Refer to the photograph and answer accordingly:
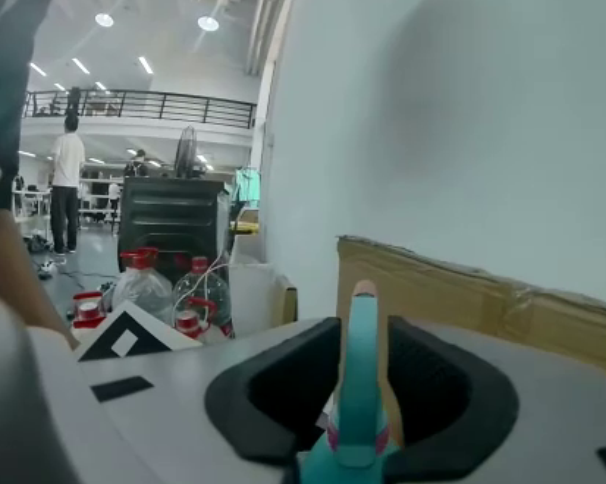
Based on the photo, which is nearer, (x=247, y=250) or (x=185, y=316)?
(x=185, y=316)

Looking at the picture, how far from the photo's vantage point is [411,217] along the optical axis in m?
0.229

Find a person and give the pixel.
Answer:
[63, 188]

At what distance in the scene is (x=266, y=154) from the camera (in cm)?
171.3

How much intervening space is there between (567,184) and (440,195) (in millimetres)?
117

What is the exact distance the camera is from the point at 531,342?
9.2 centimetres

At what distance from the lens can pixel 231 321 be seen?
0.997m

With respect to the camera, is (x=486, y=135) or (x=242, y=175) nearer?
(x=486, y=135)

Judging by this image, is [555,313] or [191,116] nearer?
[555,313]

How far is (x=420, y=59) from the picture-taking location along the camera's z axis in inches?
7.44

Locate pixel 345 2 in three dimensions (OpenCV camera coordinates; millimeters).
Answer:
(66, -661, 402)

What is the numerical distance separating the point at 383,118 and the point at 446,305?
0.264m

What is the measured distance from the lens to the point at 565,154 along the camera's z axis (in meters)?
0.070

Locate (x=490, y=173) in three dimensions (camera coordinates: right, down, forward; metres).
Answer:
(0.149, -0.053, 0.130)

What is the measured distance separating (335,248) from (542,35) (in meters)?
0.439

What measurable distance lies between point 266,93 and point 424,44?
5689mm

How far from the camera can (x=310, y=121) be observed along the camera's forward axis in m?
0.644

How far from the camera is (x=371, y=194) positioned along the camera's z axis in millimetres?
311
